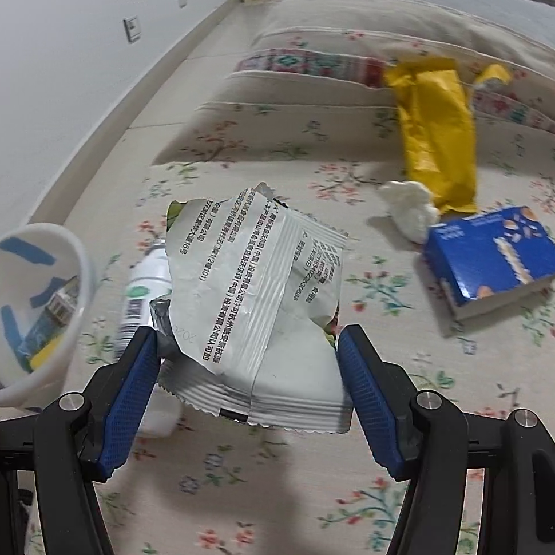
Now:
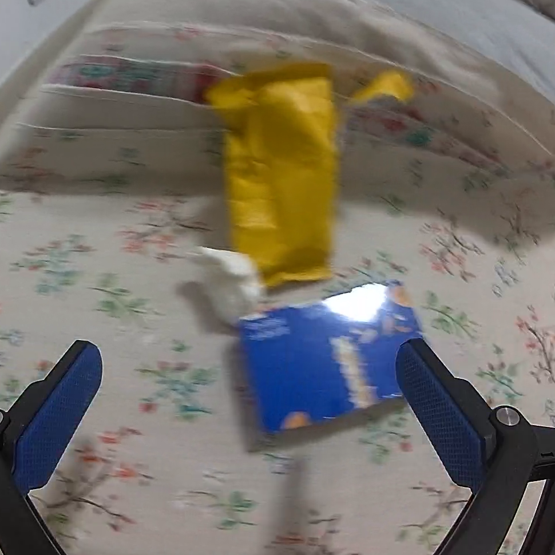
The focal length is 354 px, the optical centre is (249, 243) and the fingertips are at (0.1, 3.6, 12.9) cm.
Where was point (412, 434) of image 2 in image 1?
out of view
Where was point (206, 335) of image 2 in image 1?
[397, 251]
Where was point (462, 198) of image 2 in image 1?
[553, 165]
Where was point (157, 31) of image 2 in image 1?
[330, 33]
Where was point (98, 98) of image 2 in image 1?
[292, 80]
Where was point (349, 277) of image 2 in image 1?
[489, 211]
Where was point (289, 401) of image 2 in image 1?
[476, 280]
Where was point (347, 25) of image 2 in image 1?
[459, 32]
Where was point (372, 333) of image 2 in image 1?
[518, 236]
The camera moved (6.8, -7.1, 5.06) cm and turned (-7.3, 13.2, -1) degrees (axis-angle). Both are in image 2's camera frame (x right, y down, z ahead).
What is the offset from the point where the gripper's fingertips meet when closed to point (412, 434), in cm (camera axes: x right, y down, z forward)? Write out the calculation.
In image 1: out of view, so can't triangulate
Estimated depth ≈ 15.6 cm
Right of the camera ≈ 8.8 cm
Down from the camera ≈ 10.3 cm
From the fingertips = (right, down, depth) − fingertips = (8.8, 10.3, 15.6) − (0.1, 3.6, 12.9) = (8.7, 6.7, 2.7) cm
Between the fingers? no
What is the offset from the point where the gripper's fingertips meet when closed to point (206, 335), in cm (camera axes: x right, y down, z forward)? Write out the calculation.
In image 1: (397, 251)
Lens distortion: small
Corrected for the turn = (397, 251) rotated by (7.3, -13.2, 1) degrees = (309, 208)
Shift in y = 208 − 335 = -127 px
Pixels from centre = 208 − 243 = -35 px
Depth = (focal length × move down − pixels from centre × move ahead) / shift = (354 × (-7.1) − (-35) × 5.06) / (-127) = (-2513.4 − (-177.1)) / (-127) = -2336.3 / (-127) = 18.4 cm
Right of the camera ≈ -2.3 cm
Down from the camera ≈ 4.9 cm
From the fingertips = (right, down, depth) − fingertips = (-2.3, 4.9, 18.4) − (0.1, 3.6, 12.9) = (-2.4, 1.3, 5.5) cm
Between the fingers? no
